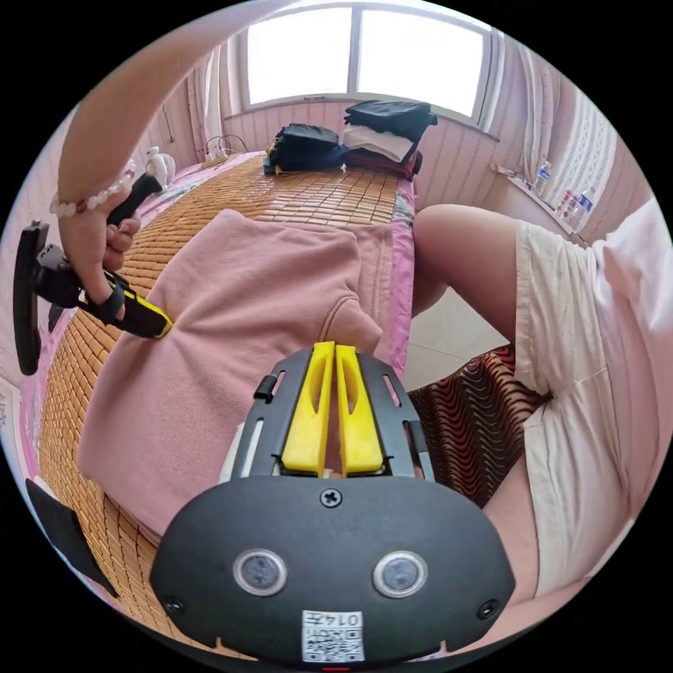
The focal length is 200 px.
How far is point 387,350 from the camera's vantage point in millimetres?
282

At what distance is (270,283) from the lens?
0.320 meters

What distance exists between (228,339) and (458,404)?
47.5 cm

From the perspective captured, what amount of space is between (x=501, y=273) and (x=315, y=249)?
0.372m

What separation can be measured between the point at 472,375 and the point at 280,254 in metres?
0.454

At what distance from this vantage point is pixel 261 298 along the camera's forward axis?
30.4cm

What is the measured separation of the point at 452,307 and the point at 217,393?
4.488 feet

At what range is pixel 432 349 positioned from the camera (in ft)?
3.383

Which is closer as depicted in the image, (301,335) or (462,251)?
(301,335)

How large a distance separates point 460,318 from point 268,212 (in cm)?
122.3

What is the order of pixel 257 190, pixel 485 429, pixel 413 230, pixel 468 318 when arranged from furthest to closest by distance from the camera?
1. pixel 468 318
2. pixel 257 190
3. pixel 413 230
4. pixel 485 429

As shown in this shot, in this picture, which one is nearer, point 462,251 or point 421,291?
point 462,251

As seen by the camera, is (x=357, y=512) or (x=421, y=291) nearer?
(x=357, y=512)

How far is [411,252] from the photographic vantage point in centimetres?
44.5

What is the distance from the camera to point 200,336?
26.5 cm

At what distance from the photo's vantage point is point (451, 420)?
16.34 inches

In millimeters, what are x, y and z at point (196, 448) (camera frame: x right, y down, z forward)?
(-183, 135, 195)

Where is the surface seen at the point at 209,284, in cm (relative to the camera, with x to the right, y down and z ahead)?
(-23.9, -10.9, 31.3)

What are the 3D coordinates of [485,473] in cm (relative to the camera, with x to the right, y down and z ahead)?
(29.6, 26.1, 27.8)

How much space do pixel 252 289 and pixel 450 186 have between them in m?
2.398

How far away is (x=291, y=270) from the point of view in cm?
33.7

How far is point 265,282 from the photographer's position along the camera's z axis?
321 mm

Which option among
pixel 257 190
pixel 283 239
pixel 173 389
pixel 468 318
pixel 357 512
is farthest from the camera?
pixel 468 318
